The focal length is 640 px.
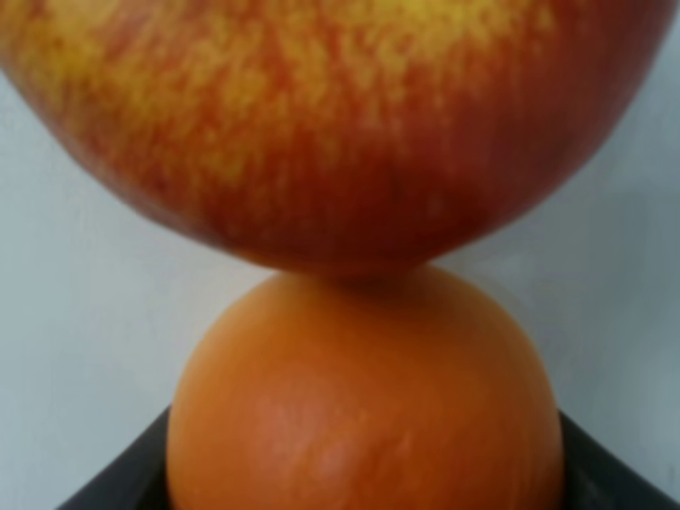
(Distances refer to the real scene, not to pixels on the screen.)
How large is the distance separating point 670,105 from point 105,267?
0.361 ft

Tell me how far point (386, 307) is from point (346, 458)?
0.02m

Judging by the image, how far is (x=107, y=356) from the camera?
0.12 meters

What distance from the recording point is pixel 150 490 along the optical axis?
0.09m

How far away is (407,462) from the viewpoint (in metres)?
0.07

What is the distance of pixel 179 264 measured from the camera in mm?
121

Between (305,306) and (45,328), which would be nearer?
(305,306)

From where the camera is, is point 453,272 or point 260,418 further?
point 453,272

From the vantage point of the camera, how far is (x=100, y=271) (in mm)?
121

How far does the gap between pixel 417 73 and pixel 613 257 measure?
8.7cm

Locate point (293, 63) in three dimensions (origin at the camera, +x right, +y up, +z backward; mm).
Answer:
(-3, 16, -51)

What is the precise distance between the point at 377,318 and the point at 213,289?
4.7cm

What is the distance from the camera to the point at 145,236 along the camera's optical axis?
0.395ft

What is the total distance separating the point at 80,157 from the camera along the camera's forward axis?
2.45 inches

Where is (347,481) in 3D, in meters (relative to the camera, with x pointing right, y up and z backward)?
(0.001, -0.025, -0.073)

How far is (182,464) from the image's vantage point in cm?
8.4

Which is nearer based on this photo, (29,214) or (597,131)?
(597,131)

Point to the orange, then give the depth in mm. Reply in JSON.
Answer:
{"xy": [361, 393], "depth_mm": 77}
